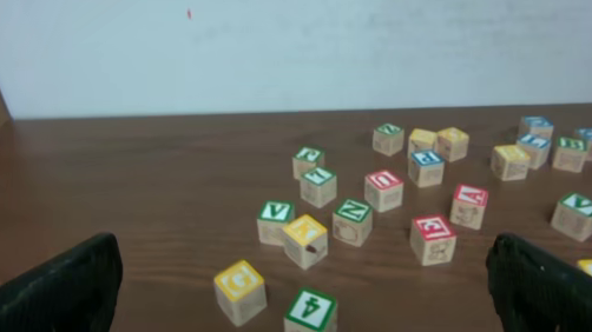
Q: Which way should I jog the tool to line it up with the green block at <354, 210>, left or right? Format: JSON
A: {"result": "right"}
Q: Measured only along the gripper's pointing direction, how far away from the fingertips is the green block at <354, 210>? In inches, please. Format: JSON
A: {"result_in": 8.8}
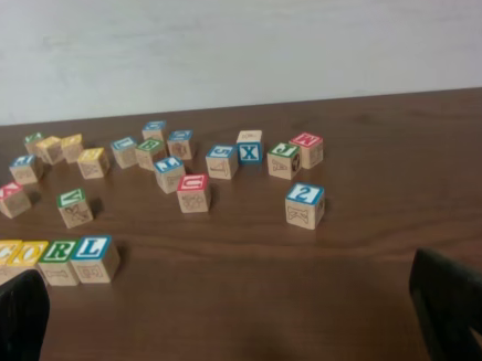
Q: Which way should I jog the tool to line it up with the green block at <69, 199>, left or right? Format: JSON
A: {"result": "left"}
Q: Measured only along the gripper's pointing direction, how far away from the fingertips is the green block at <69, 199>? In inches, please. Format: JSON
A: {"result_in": 10.6}
